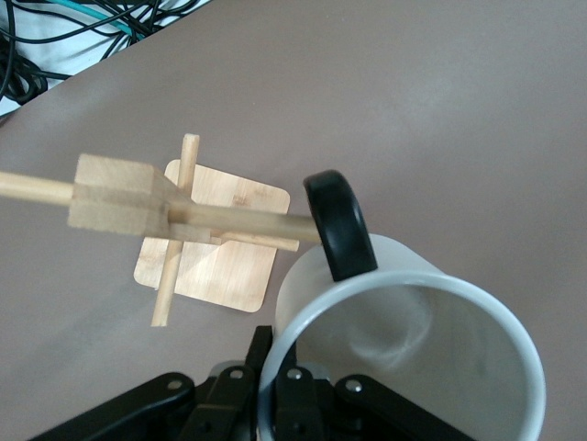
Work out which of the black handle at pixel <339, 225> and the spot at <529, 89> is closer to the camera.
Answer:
In the comparison between the black handle at pixel <339, 225> and the spot at <529, 89>, the closer to the camera is the black handle at pixel <339, 225>.
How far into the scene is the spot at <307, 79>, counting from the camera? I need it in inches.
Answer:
The spot at <307, 79> lies at roughly 19.1 inches from the camera.
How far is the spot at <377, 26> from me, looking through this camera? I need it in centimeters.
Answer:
The camera is separated from the spot at <377, 26> by 50.3 centimeters.
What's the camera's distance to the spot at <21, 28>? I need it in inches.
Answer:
The z-distance from the camera to the spot at <21, 28> is 17.6 inches.
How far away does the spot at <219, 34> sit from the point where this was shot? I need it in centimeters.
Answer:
The spot at <219, 34> appears at a camera distance of 47.5 centimeters.
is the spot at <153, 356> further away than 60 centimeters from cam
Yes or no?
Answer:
no
